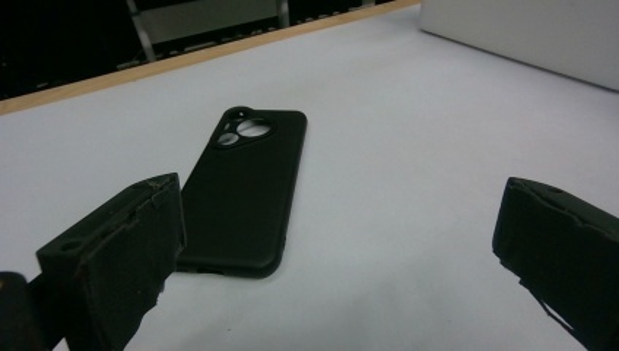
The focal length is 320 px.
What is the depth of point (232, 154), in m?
0.24
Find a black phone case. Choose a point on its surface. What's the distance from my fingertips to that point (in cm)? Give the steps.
Where the fingertips would meet: at (336, 197), depth ≈ 11.4 cm
Black phone case: at (240, 186), depth ≈ 21.6 cm
Ahead = object depth - fingertip depth = 21.6 - 11.4 = 10.2 cm
Right of the fingertips ≈ -5.7 cm
Down from the fingertips ≈ 0.0 cm
Total distance = √(ahead² + right² + down²) = √(10.2² + (-5.7)² + 0.0²) = 11.7 cm
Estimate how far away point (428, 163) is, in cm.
24.4
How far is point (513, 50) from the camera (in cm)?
36.5
